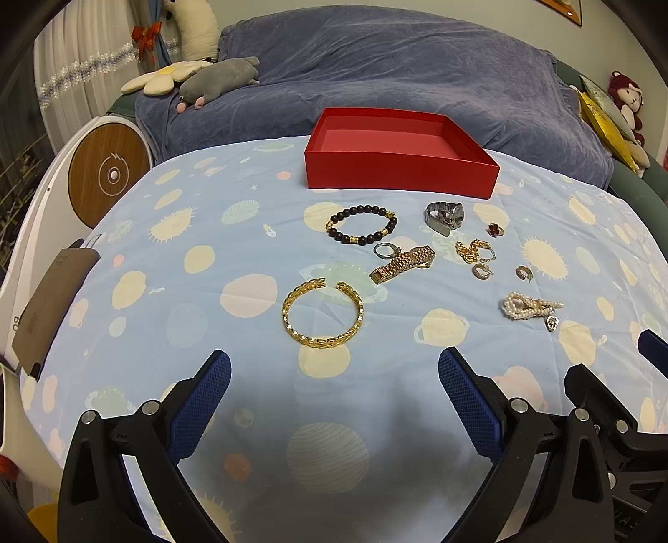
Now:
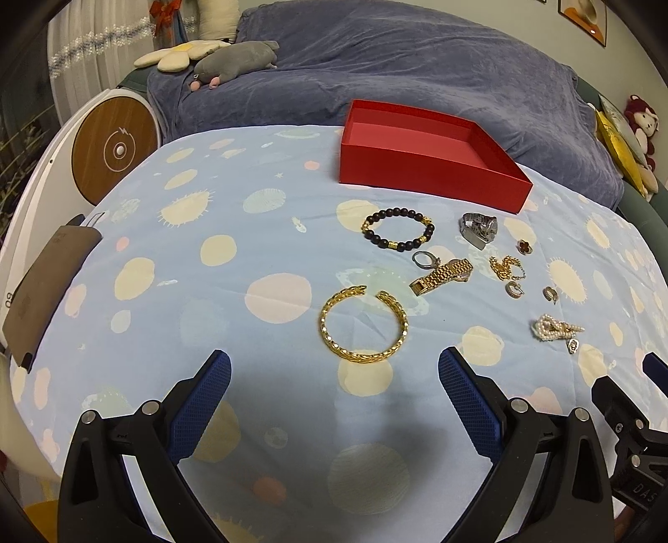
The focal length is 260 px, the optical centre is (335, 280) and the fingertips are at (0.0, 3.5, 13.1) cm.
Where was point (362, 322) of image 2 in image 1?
[322, 312]
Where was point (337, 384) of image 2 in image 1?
[298, 368]
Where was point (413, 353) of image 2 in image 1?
[370, 337]
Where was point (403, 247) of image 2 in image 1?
[364, 240]
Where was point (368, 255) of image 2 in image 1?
[331, 251]
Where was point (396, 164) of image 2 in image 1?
[362, 165]
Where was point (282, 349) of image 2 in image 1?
[250, 340]
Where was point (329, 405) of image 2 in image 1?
[290, 387]
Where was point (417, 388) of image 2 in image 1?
[375, 370]
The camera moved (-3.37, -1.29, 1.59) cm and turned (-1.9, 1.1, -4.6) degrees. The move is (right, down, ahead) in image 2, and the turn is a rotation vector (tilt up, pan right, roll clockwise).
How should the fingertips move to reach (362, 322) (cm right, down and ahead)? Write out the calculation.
Same point in image 1: (322, 312)
Lens distortion: small
Without the rotation = (322, 312) rotated by (1.9, -1.1, 4.6) degrees = (315, 302)
Shift in x = 315 − 362 = -47 px
Pixels from centre = 315 − 335 = -20 px
Depth = (focal length × move right − pixels from centre × move ahead) / shift = (260 × (-3.37) − (-20) × 1.59) / (-47) = (-876.2 − (-31.8)) / (-47) = -844.4 / (-47) = 18.0 cm
Right of the camera = (x − centre x) × depth / focal length = (362 − 335) × 18.0 / 260 = 1.9 cm
Down from the camera = (y − centre y) × depth / focal length = (322 − 280) × 18.0 / 260 = 2.9 cm
Offset = (right, down, depth) − fingertips = (1.9, 2.9, 18.0) − (0.0, 3.5, 13.1) = (1.9, -0.6, 4.9) cm
Would closing now pinch that exact spot? no
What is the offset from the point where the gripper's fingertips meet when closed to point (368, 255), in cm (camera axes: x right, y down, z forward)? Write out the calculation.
Same point in image 1: (331, 251)
Lens distortion: small
Without the rotation = (331, 251) rotated by (1.9, -1.1, 4.6) degrees = (329, 242)
Shift in x = 329 − 368 = -39 px
Pixels from centre = 329 − 335 = -6 px
Depth = (focal length × move right − pixels from centre × move ahead) / shift = (260 × (-3.37) − (-6) × 1.59) / (-39) = (-876.2 − (-9.54)) / (-39) = -866.66 / (-39) = 22.2 cm
Right of the camera = (x − centre x) × depth / focal length = (368 − 335) × 22.2 / 260 = 2.8 cm
Down from the camera = (y − centre y) × depth / focal length = (255 − 280) × 22.2 / 260 = -2.1 cm
Offset = (right, down, depth) − fingertips = (2.8, -2.1, 22.2) − (0.0, 3.5, 13.1) = (2.8, -5.6, 9.1) cm
Would closing now pinch that exact spot? no
